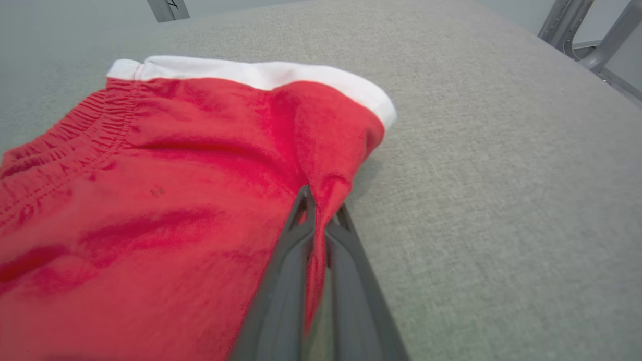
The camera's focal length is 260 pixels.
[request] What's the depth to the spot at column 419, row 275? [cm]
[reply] 10.3 centimetres
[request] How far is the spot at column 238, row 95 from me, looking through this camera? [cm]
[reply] 15.4 centimetres
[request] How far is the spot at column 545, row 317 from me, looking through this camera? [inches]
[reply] 3.7 inches
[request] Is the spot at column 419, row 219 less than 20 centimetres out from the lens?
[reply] yes
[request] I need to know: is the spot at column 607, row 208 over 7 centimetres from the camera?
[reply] yes
